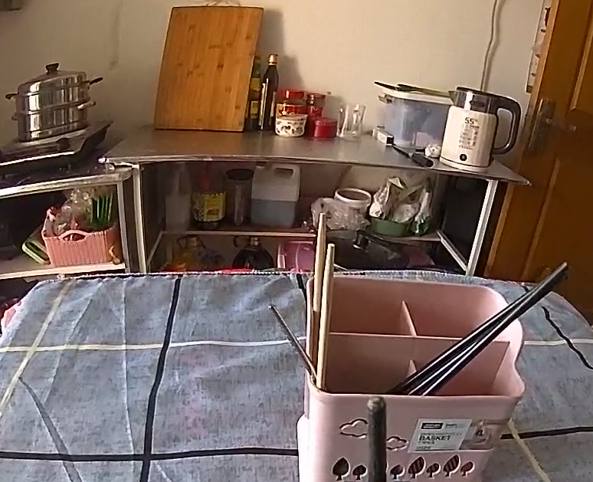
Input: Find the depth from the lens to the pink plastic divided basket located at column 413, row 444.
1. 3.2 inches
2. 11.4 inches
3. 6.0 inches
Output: 2.
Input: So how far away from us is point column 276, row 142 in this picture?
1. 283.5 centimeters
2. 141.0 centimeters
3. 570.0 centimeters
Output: 2.
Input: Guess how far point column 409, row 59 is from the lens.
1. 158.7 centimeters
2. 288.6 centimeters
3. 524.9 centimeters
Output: 1.
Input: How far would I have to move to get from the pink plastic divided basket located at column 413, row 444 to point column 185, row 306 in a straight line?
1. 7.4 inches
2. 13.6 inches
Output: 2.
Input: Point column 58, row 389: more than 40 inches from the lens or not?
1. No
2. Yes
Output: 1.
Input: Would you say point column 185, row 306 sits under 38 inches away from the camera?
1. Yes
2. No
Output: 1.
